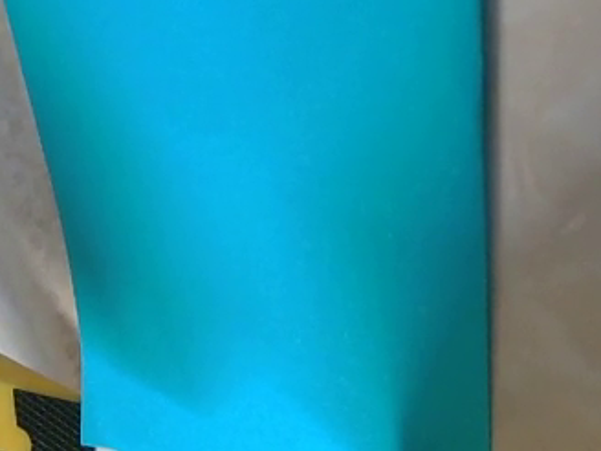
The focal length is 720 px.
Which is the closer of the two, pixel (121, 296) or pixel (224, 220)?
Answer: Pixel (224, 220)
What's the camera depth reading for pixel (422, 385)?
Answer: About 8.2 centimetres
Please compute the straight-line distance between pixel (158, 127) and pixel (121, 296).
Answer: About 4.4 centimetres
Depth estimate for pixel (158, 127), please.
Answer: About 10.3 centimetres
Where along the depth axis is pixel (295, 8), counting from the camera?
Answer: About 7.4 centimetres
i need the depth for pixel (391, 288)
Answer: About 7.9 centimetres
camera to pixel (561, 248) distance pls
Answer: About 6.2 centimetres
